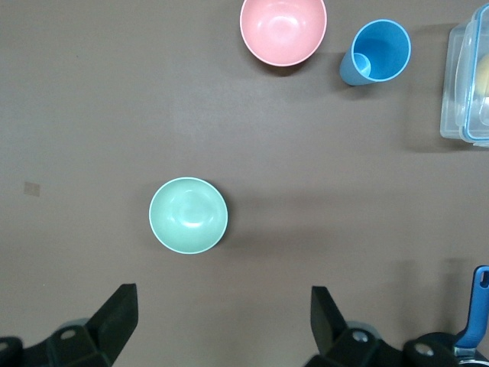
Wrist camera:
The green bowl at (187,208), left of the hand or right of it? left
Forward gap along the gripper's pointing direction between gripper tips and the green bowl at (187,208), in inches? 15.2
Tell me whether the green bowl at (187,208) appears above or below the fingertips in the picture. above
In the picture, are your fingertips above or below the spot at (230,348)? above
